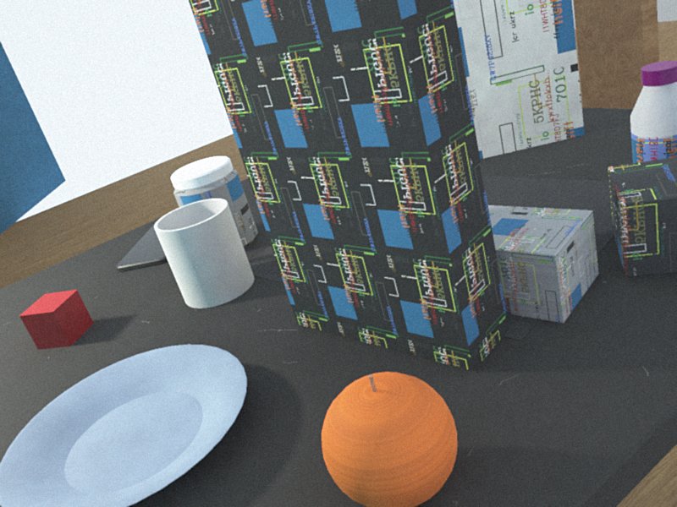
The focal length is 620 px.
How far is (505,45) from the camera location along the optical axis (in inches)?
30.38

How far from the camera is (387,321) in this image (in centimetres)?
48.2

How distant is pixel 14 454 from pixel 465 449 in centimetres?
33.2

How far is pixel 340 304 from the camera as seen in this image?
1.678ft

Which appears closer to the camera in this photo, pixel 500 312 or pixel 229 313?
pixel 500 312

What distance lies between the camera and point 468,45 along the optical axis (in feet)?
2.537

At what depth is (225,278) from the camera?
2.099 feet

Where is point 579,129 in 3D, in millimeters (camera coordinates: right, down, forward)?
(314, -161, 814)

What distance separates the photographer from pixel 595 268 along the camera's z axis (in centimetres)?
50.9

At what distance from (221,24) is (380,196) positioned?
0.549ft

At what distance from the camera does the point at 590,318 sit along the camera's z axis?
1.534 ft

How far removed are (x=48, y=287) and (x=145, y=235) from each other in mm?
145

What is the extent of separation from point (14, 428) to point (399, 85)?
435 mm

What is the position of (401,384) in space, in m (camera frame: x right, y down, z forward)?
(0.035, 0.072, 0.345)

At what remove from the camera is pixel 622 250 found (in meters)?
0.503

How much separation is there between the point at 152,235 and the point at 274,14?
1.772 ft

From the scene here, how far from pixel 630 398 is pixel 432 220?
0.164 meters

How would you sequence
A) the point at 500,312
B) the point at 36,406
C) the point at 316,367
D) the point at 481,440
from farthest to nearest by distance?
1. the point at 36,406
2. the point at 316,367
3. the point at 500,312
4. the point at 481,440

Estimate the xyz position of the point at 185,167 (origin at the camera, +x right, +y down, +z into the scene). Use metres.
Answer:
(-0.187, -0.105, 0.766)

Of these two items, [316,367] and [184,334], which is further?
[184,334]

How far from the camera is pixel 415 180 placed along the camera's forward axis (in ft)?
1.295

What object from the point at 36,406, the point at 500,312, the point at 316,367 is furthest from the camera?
the point at 36,406

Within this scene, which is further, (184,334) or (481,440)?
(184,334)
